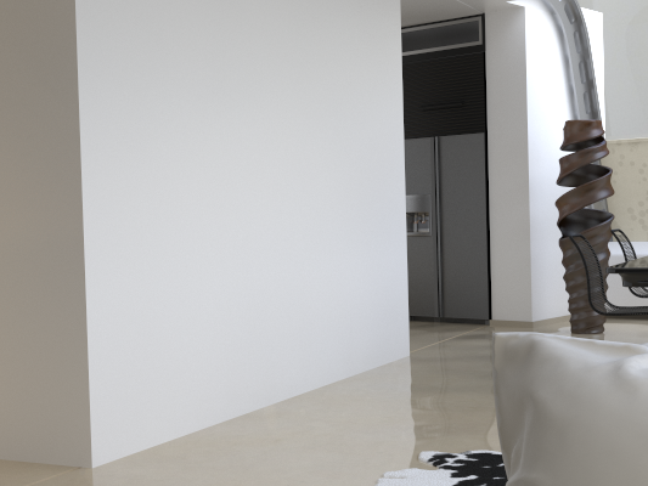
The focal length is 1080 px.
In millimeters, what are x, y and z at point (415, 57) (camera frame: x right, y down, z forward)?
(886, -1804, 10513)

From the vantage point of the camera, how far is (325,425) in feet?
18.1

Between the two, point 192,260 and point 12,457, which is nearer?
point 12,457

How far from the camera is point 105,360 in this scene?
4814mm

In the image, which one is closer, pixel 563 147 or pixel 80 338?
pixel 80 338

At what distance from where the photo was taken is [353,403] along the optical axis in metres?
6.14

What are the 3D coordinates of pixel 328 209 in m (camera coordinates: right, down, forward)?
(0.03, -0.21, 6.92)

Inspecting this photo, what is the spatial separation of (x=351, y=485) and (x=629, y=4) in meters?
7.02

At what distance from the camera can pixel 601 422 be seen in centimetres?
118

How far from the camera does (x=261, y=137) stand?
6.14 m

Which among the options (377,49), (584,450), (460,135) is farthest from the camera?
(460,135)

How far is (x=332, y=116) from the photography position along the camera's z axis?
22.9 feet

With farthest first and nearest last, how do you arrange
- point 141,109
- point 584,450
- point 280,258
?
1. point 280,258
2. point 141,109
3. point 584,450

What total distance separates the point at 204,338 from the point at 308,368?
121 cm

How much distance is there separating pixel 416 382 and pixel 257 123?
200 cm

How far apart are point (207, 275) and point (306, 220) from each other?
3.92ft

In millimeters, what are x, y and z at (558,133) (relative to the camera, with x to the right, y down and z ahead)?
(2213, -1038, 10203)

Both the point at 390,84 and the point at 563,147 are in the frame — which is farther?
the point at 563,147

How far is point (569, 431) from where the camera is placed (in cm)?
120

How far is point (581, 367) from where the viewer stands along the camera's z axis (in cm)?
128

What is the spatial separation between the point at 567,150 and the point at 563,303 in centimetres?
163

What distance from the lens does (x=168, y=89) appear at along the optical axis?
530 centimetres

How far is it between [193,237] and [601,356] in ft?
14.0
